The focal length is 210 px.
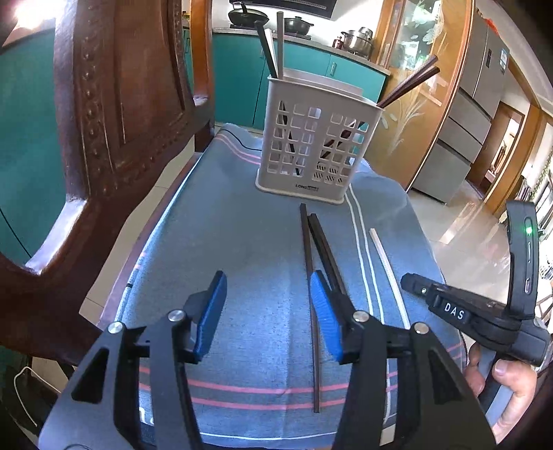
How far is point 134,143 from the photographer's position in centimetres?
14.3

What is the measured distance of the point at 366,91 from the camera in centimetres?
117.9

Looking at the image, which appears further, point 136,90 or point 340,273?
point 340,273

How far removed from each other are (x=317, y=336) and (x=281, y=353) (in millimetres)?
36

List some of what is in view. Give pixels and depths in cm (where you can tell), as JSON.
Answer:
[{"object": "white slotted utensil holder", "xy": [311, 145], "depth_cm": 24.9}, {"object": "white chopstick", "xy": [387, 270], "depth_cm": 22.7}, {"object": "blue striped towel", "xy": [242, 225], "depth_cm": 24.3}, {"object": "fridge", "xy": [484, 87]}]

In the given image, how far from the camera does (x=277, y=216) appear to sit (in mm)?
266

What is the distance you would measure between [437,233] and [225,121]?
1807 mm

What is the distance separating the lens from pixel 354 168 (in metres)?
0.266

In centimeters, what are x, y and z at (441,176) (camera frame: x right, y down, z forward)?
(147.5, -39.8, 132.7)

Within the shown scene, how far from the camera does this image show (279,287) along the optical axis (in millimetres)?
194

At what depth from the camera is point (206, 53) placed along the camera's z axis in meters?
0.248

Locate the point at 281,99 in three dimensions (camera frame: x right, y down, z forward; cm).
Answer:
(1.5, -13.8, 21.0)

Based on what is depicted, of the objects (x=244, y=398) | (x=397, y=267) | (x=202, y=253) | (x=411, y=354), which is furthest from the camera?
(x=397, y=267)

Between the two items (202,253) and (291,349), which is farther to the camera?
(202,253)

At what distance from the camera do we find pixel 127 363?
5.1 cm

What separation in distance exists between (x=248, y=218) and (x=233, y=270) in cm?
7.6

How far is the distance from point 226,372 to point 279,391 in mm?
43

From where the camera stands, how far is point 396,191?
0.328 m
